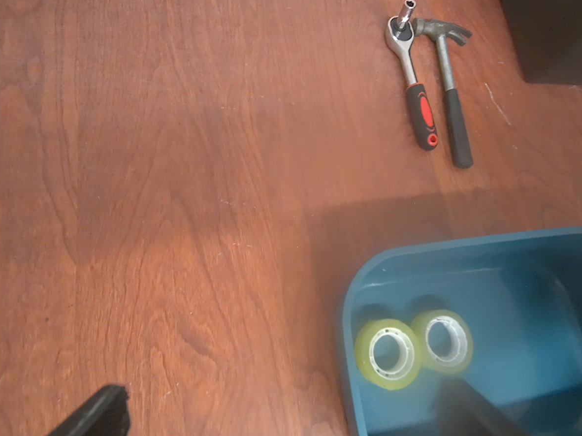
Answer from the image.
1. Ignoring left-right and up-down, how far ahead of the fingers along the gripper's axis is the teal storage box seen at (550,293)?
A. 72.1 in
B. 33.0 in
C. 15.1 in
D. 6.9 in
D
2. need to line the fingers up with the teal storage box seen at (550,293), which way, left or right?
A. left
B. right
B
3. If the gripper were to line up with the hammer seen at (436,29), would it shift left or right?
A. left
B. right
B
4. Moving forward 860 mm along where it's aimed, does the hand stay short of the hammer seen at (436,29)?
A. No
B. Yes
A
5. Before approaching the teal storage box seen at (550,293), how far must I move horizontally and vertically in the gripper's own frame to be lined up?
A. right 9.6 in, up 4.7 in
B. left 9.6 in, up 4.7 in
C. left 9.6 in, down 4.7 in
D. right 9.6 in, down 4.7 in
D
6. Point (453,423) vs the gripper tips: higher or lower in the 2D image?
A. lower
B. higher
A
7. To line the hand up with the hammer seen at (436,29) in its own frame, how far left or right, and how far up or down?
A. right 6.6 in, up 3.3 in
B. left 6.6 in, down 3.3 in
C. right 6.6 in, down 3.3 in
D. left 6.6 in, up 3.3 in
A
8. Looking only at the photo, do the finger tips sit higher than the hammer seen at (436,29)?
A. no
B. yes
A
